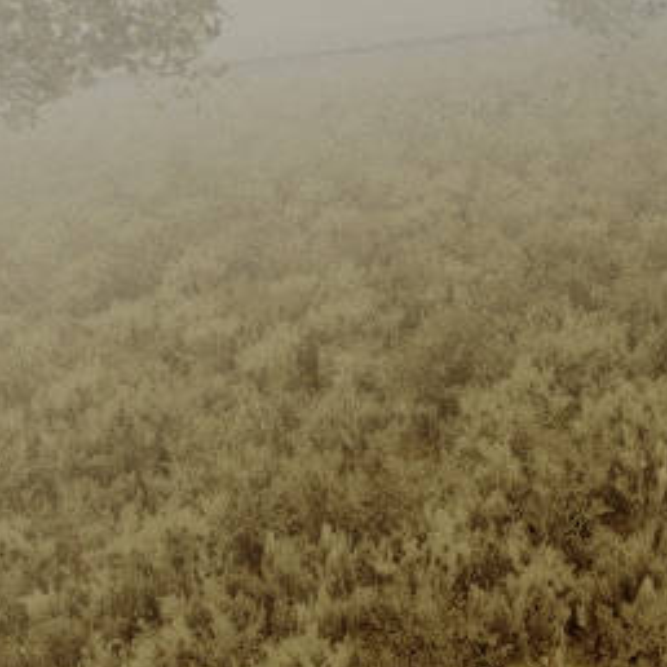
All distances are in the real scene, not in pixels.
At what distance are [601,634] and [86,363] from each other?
498 centimetres

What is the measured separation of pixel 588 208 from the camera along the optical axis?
10017 millimetres

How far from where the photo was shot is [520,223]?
1049 cm

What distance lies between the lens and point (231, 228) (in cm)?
1144

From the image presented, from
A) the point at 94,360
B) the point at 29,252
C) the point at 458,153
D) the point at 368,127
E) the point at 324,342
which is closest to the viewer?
the point at 94,360

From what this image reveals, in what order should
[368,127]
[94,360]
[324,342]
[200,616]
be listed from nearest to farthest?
[200,616] → [94,360] → [324,342] → [368,127]

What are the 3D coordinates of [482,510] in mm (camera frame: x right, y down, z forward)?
(932, 1043, 5178)

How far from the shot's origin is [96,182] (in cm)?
1617

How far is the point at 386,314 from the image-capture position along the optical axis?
853 centimetres

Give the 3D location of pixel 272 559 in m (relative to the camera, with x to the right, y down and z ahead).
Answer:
(-0.31, 1.27, 5.23)

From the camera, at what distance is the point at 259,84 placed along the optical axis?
29.1 m

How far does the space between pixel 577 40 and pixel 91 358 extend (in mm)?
30373

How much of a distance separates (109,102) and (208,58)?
57.1 feet

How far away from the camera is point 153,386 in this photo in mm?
6802

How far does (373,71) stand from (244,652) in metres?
27.5

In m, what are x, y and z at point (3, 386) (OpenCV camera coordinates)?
(-2.77, 0.37, 7.87)

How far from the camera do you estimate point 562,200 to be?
10882 millimetres

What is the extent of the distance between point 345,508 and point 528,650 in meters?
1.46

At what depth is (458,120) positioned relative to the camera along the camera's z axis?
16.7 meters

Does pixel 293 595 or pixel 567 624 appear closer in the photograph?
pixel 567 624

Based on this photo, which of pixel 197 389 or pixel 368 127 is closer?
pixel 197 389

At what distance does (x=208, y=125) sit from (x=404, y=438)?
15.3m

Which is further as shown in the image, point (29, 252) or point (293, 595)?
point (29, 252)
